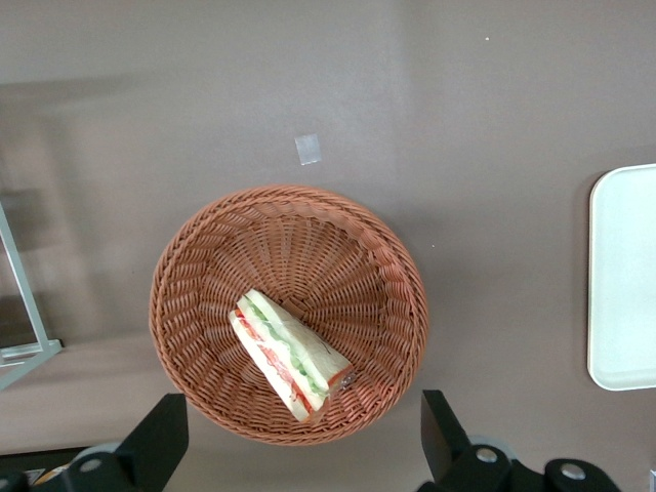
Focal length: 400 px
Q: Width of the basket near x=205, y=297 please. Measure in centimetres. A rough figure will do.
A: 30 cm
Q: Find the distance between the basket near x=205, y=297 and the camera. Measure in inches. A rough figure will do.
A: 18 in
